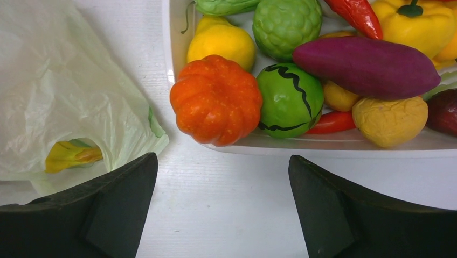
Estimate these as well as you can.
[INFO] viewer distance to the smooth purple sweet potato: 7.5 inches
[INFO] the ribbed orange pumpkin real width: 3.0 inches
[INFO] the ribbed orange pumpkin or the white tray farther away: the white tray
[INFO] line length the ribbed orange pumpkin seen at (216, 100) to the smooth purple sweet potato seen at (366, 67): 4.9 inches
